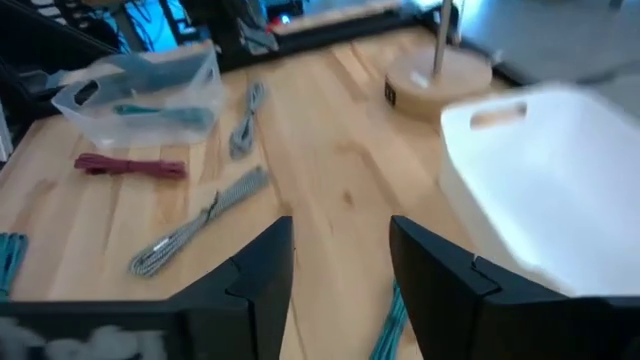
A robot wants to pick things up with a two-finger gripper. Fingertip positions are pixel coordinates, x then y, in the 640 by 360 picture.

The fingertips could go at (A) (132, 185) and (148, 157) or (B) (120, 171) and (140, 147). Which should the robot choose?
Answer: A

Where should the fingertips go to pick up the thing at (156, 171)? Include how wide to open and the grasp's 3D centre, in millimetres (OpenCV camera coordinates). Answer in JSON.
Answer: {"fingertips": [[123, 183], [143, 157]], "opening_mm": 47, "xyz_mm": [-240, -10, 420]}

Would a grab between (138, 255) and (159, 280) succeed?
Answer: No

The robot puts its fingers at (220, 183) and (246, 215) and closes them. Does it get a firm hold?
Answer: Yes

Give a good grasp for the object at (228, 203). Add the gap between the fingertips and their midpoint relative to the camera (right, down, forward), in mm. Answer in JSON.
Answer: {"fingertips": [[202, 205], [220, 231]], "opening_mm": 48, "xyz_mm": [-114, 43, 346]}

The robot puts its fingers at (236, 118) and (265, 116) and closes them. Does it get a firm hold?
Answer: Yes

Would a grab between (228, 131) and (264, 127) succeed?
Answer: Yes

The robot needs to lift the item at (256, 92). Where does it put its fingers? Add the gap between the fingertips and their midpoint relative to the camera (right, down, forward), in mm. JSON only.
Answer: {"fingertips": [[240, 117], [261, 115]], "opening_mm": 32, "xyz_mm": [-98, -89, 475]}

